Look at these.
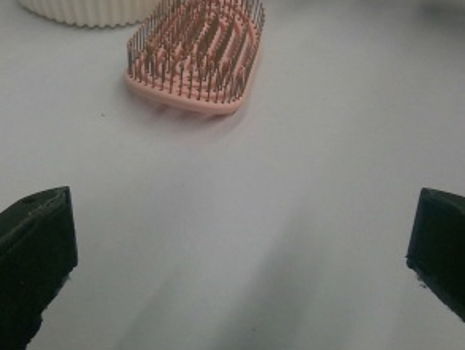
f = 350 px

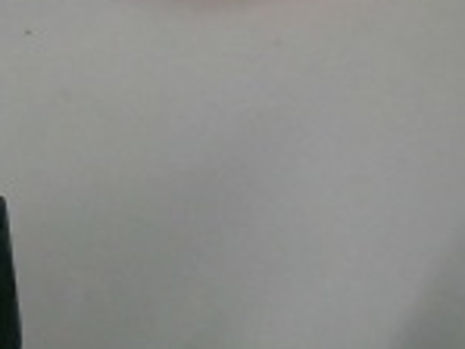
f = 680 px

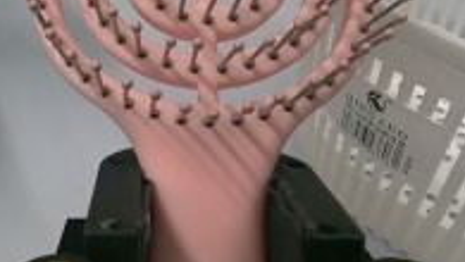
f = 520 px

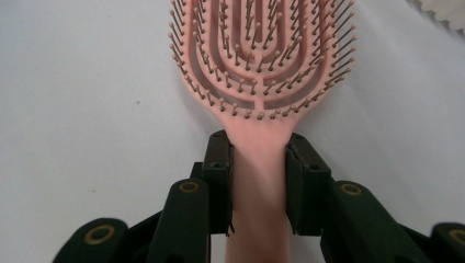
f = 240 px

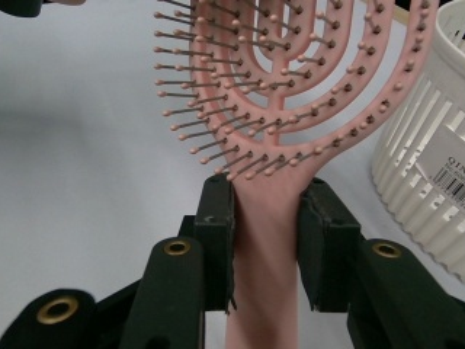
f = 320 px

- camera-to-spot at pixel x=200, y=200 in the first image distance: 6.5 inches.
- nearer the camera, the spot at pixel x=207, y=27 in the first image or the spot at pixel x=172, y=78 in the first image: The spot at pixel x=172, y=78 in the first image.
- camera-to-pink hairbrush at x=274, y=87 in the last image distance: 3.1 inches.
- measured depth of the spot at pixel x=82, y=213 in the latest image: 7.5 inches.
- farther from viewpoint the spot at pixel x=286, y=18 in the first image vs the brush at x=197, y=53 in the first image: The spot at pixel x=286, y=18 in the first image.
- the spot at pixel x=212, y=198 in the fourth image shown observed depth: 2.7 inches.
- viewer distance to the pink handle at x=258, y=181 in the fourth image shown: 3.0 inches.
